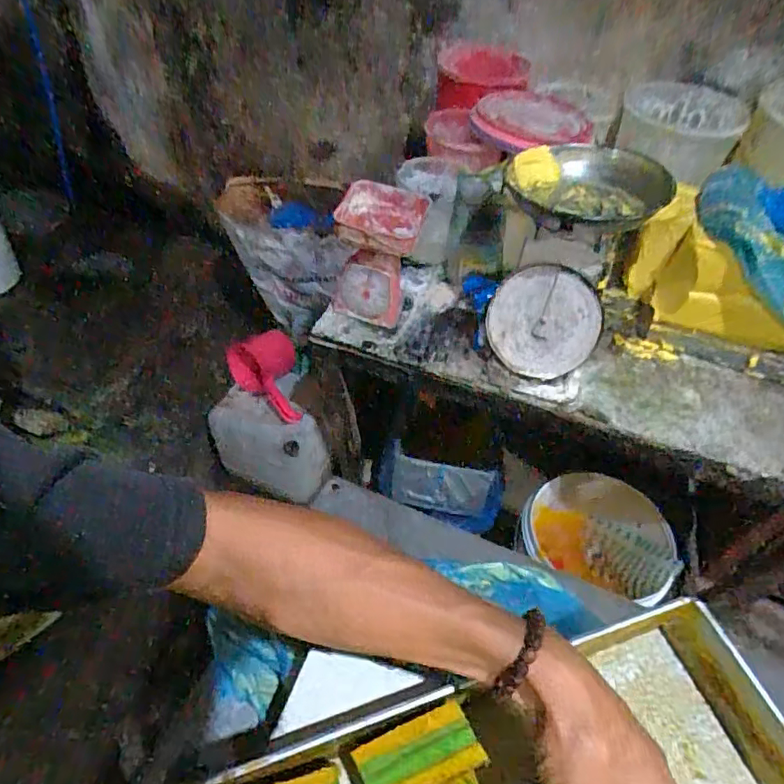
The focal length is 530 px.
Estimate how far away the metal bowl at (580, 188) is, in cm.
81.3
